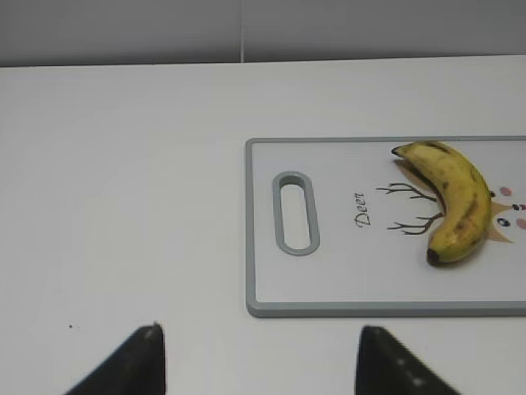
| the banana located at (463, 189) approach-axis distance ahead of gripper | 33 centimeters. |
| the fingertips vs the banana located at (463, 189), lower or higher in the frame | Lower. |
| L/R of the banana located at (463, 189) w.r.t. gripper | Right. |
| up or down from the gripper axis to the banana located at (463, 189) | Down. |
